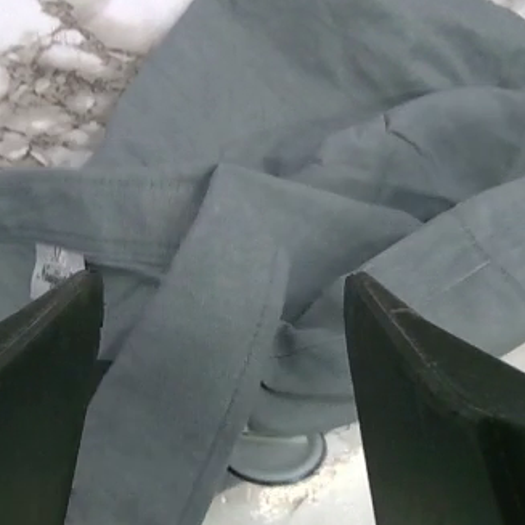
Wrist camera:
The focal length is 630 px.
Question: What about the garment at [342, 114], within 140 millimetres of the jaw tips? Write 1 for yes and 0 for no.
Answer: 0

